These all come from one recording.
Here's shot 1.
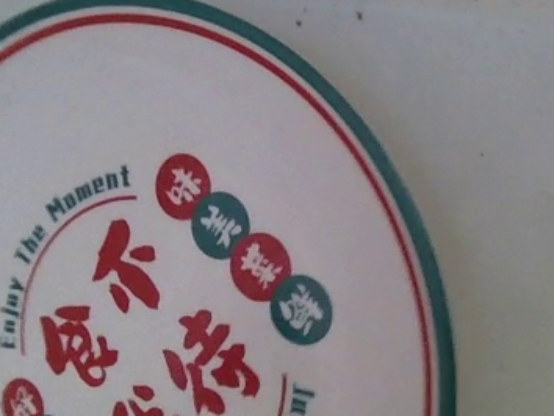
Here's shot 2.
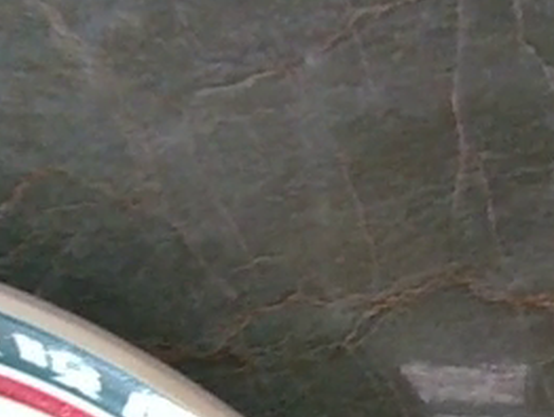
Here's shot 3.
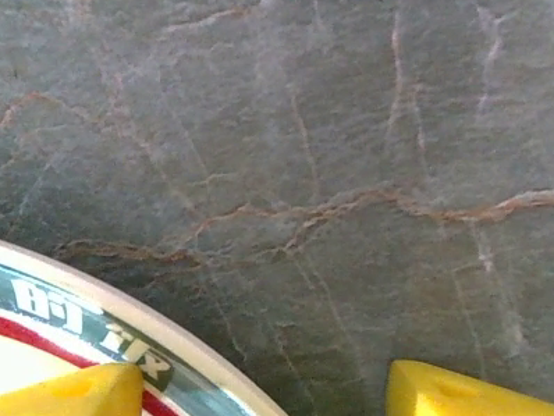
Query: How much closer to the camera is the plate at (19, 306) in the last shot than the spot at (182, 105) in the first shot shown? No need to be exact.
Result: 67mm
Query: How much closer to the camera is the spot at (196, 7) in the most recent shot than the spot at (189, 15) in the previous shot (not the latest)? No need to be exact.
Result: 30mm
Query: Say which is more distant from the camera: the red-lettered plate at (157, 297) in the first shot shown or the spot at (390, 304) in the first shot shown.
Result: the red-lettered plate at (157, 297) in the first shot shown
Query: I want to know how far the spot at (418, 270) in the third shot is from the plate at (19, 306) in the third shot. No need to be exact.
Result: 62mm
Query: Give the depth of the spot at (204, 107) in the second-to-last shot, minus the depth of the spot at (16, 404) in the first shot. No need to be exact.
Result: -77mm
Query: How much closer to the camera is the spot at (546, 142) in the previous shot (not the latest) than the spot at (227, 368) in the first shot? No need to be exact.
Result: 56mm
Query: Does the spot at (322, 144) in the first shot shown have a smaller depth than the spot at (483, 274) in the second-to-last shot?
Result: no
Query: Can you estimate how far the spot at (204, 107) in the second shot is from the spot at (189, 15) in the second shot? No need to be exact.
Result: 11mm
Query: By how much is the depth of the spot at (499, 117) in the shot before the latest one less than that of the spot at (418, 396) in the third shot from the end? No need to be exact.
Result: 31mm
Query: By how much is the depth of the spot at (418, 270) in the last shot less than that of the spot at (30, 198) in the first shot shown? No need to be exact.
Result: 92mm
